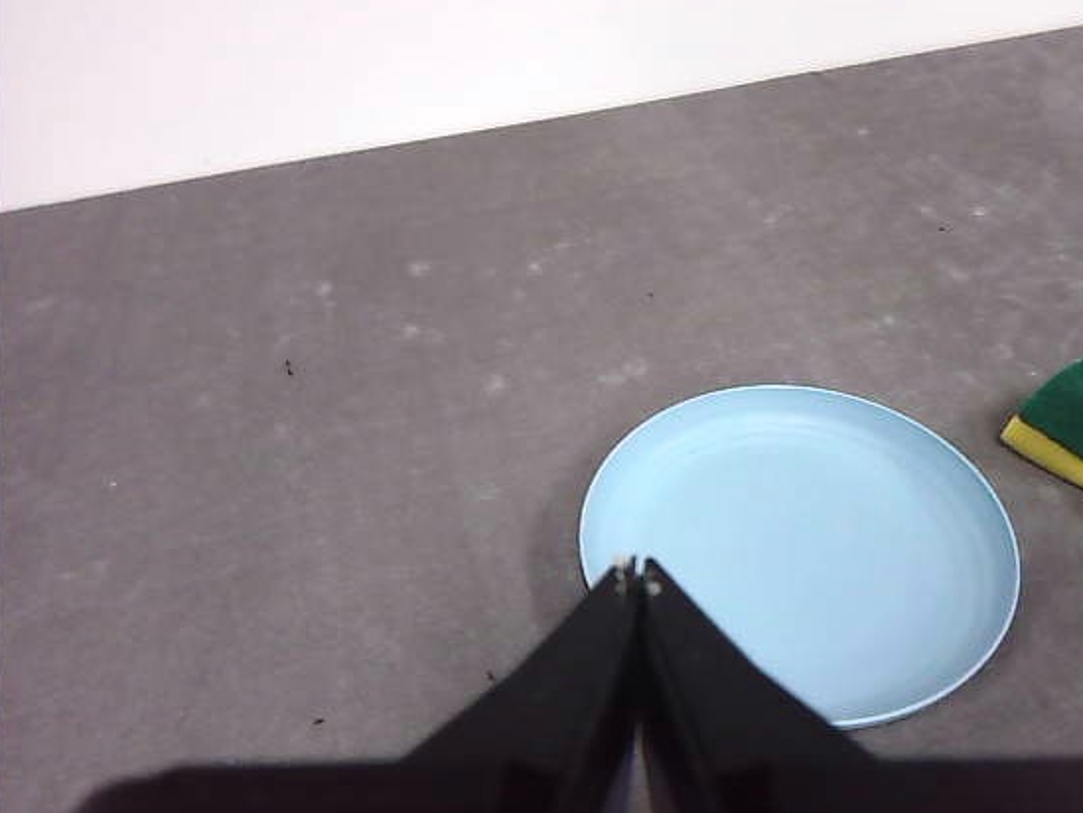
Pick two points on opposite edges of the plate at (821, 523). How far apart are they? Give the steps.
Actual size ≈ 19.7 cm
Edges: (631, 433), (997, 643)
Size in pixels = √((997 − 631)² + (643 − 433)²) = 422 px
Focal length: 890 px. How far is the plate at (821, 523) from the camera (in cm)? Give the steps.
Distance = focal length × actual size / size in pixels = 890 × 19.7 / 422 = 41.5 cm
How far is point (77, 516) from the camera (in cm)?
46.9
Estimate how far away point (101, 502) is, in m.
0.476
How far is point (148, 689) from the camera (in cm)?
39.3
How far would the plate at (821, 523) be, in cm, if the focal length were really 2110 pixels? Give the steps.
Distance = focal length × actual size / size in pixels = 2110 × 19.7 / 422 = 98.5 cm
